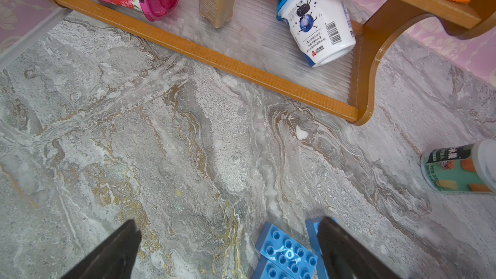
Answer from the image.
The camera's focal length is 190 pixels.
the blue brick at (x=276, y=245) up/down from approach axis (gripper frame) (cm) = down 12.2
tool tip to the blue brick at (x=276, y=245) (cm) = 14.8
